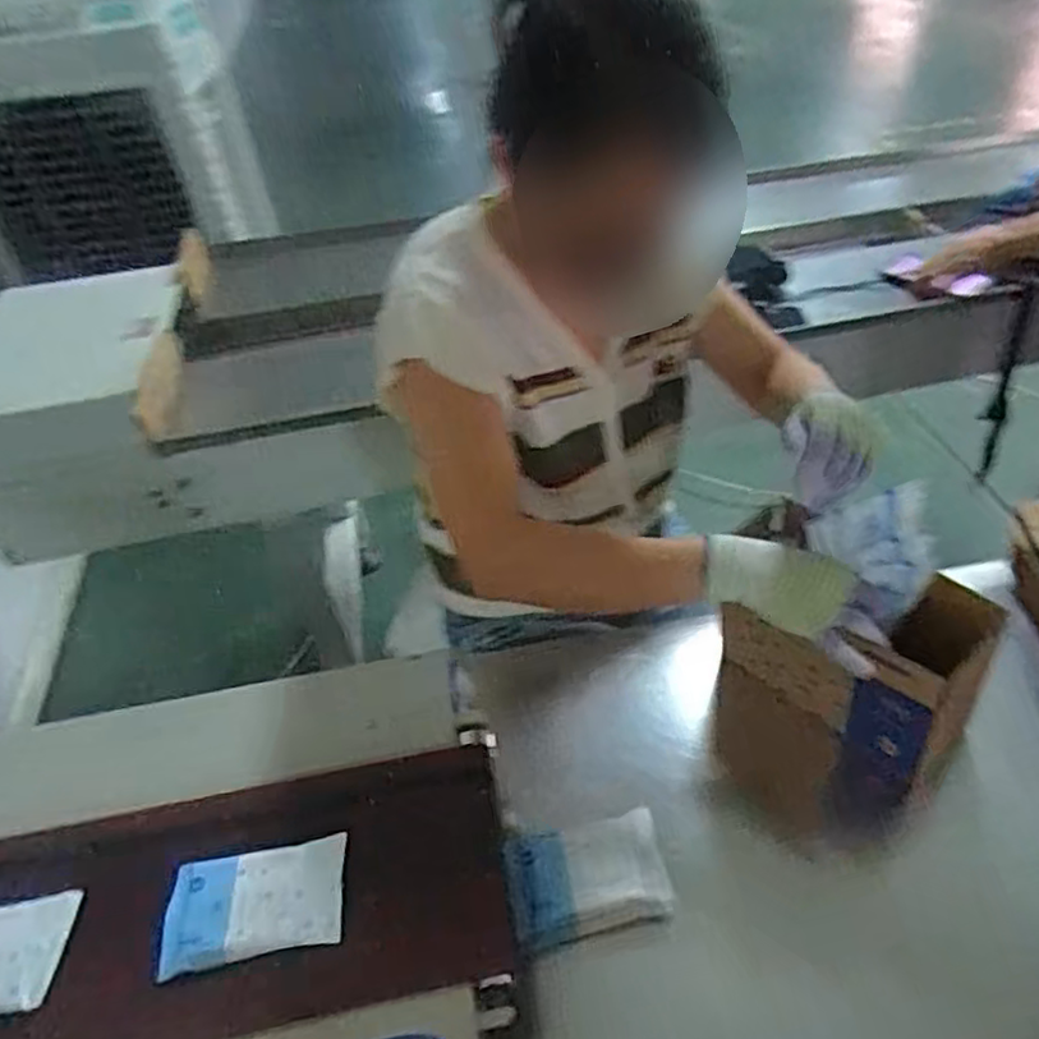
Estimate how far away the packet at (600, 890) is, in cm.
71.9
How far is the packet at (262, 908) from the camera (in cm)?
64.3
